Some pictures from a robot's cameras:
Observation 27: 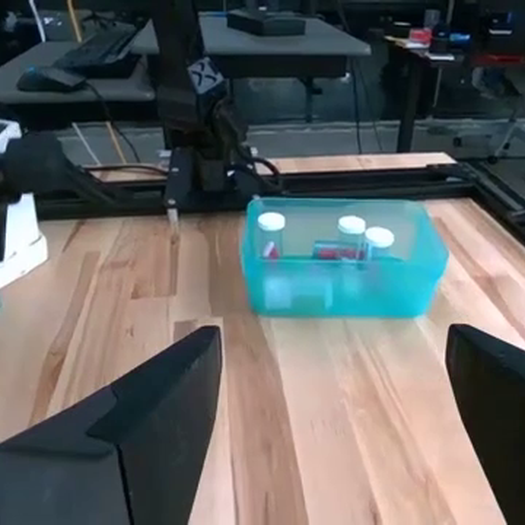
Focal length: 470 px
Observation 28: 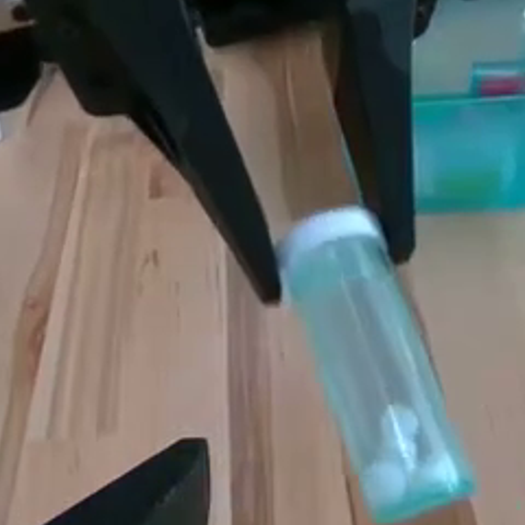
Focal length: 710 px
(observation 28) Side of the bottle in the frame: right.
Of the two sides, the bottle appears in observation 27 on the right.
